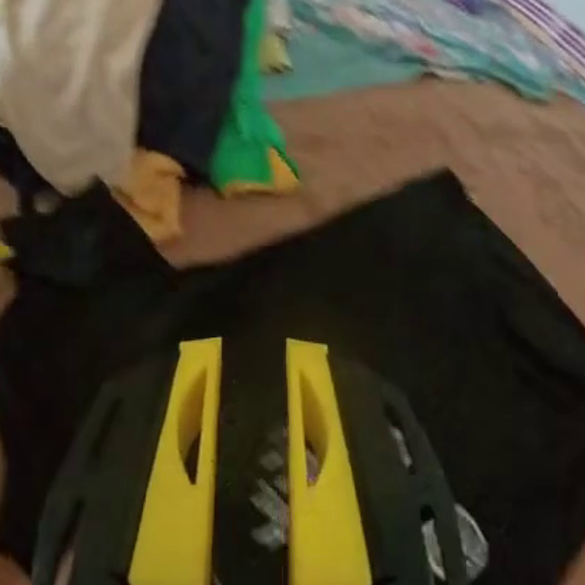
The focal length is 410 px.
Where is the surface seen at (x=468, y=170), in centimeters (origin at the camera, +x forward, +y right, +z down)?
(99.5, 45.4, -31.9)

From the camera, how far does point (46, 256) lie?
548 mm

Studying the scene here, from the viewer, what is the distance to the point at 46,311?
0.529m

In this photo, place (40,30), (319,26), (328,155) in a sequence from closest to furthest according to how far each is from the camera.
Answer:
(40,30) → (328,155) → (319,26)

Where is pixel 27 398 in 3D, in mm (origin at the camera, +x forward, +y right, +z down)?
(459, -355, 134)

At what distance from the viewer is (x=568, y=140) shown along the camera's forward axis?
1310 millimetres

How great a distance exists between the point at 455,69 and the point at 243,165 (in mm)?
1040

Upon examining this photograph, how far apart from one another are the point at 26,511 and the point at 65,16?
748 millimetres

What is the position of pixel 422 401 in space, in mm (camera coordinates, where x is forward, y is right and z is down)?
(626, 213, 169)

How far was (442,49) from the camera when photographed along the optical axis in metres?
1.383

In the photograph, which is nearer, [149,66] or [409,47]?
[149,66]

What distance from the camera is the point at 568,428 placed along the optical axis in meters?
0.673

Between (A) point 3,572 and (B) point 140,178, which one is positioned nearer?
(A) point 3,572

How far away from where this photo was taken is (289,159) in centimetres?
79.1

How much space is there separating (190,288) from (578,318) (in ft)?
2.805

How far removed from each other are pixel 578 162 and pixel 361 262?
1.123 metres

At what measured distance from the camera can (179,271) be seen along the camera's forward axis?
2.092ft

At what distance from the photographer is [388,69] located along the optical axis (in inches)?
46.34

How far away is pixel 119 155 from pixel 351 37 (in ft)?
3.337

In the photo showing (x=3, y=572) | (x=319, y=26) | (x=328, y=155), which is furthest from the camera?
(x=319, y=26)

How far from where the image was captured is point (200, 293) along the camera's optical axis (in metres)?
0.615

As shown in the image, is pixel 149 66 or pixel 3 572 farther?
pixel 149 66

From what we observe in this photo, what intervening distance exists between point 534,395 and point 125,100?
86.4cm
